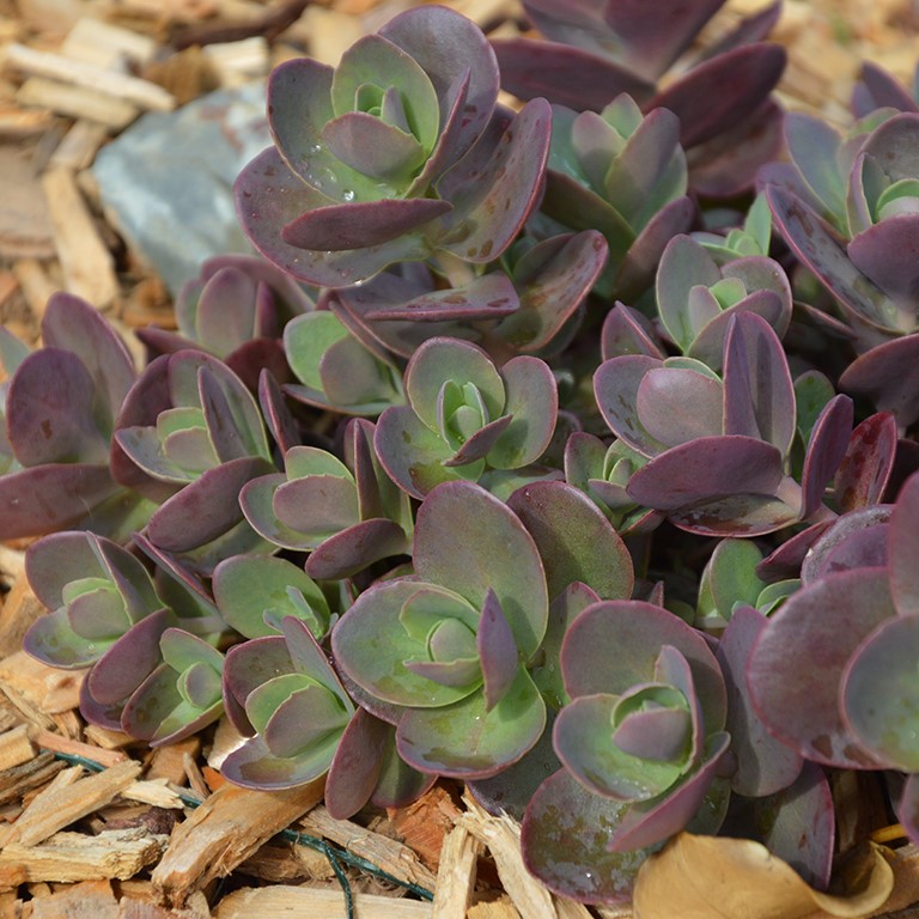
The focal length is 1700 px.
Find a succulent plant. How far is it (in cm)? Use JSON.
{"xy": [720, 434], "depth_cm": 47.0}
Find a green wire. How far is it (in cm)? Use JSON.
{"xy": [299, 840], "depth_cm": 53.0}
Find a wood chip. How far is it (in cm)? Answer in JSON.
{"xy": [226, 834], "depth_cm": 51.5}
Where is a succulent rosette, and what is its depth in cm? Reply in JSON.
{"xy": [627, 747], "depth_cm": 43.2}
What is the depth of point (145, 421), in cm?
55.5
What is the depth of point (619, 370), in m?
0.491
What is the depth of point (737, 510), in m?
0.490
